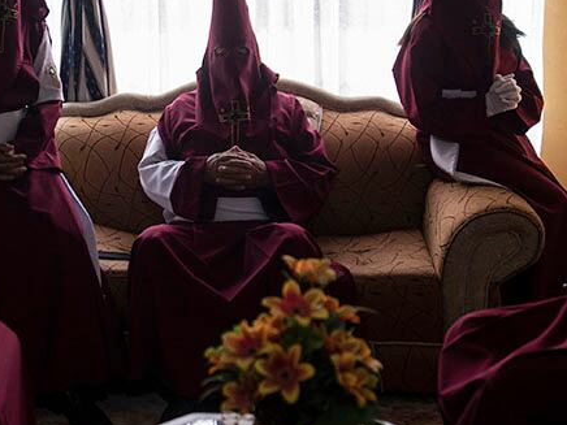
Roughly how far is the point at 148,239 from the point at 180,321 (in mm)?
280

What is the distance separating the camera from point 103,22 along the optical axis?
407 cm

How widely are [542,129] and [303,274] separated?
2.74 metres

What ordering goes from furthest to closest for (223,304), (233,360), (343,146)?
1. (343,146)
2. (223,304)
3. (233,360)

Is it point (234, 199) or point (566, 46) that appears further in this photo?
point (566, 46)

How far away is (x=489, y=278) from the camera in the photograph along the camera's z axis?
3.24 metres

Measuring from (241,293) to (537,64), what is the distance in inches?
76.3

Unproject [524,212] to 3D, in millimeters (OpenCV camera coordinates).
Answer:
(756, -5, 3227)

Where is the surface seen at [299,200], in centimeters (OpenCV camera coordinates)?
(5, -4, 338)

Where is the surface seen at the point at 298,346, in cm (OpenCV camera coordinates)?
(2, 24, 181)

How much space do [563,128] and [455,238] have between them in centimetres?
144

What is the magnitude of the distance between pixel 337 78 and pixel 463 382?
6.84 feet

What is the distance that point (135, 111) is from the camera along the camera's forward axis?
12.7 ft

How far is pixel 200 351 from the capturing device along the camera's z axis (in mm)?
3093

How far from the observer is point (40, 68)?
319 centimetres

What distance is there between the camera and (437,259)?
130 inches

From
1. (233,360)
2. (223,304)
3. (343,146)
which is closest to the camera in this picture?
(233,360)

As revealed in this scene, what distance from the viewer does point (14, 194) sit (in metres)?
3.04

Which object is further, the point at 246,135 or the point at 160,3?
the point at 160,3

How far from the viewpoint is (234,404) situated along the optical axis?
6.08ft

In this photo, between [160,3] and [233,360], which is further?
[160,3]

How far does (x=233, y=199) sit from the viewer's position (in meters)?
3.37

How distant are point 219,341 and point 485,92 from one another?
1.29 m
